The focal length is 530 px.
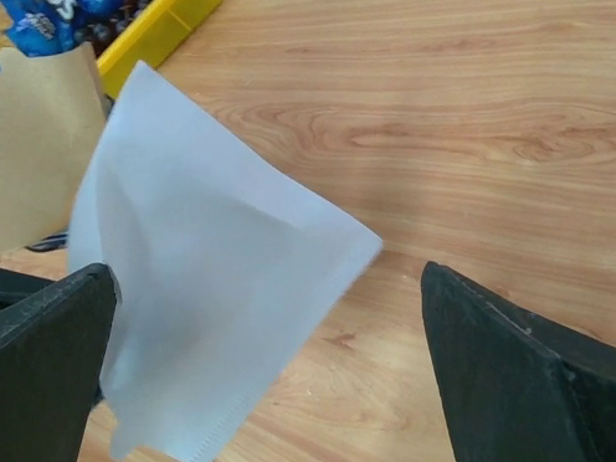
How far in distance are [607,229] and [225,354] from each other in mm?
254

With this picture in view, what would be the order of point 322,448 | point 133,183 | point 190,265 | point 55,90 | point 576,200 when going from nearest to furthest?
1. point 133,183
2. point 190,265
3. point 55,90
4. point 576,200
5. point 322,448

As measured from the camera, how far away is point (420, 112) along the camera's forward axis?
410 millimetres

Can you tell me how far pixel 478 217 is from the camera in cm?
36.4

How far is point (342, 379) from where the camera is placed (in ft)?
1.231

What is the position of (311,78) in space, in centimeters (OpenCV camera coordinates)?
(0.2, -13.6, 47.2)

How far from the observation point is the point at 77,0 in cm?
57.2

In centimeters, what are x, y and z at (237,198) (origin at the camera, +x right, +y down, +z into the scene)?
(-2.1, -1.0, 15.9)

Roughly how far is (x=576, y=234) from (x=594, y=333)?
0.194ft

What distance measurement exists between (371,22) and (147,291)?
1.230 ft

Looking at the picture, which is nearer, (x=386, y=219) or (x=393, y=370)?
(x=393, y=370)

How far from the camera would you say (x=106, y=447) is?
456mm

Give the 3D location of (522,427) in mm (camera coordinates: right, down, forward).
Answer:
(35, 33, 92)

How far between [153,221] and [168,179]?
13 millimetres

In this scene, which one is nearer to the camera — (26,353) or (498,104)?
(26,353)

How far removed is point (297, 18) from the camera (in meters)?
0.504

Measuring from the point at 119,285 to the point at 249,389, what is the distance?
0.067m

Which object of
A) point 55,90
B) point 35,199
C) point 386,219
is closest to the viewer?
point 55,90

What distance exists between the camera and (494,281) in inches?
13.67

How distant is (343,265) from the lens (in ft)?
0.629

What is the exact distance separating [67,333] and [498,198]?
0.310 meters

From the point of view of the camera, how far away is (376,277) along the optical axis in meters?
0.386

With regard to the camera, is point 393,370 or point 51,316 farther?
point 393,370
